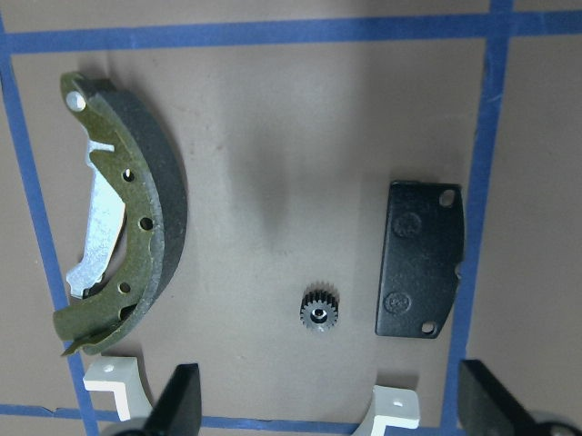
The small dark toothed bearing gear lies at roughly 241 mm from the camera.
